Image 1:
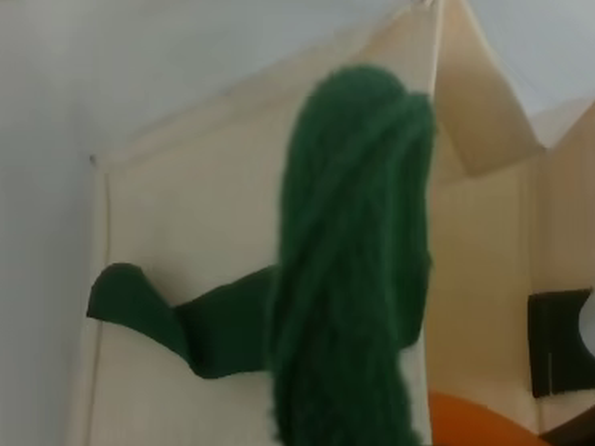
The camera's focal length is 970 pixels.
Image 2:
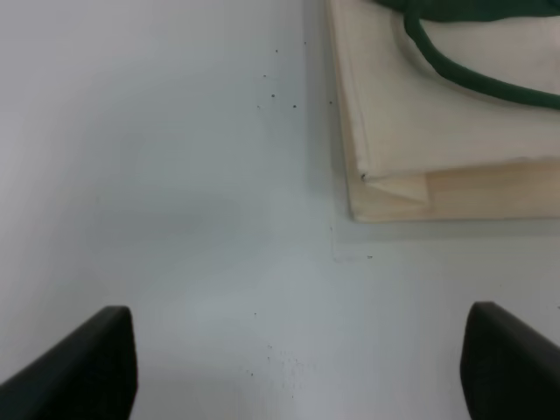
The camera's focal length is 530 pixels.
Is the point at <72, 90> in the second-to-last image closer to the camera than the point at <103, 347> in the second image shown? no
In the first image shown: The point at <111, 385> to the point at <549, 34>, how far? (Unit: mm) 289 millimetres
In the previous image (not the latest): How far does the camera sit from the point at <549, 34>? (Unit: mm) 519 millimetres
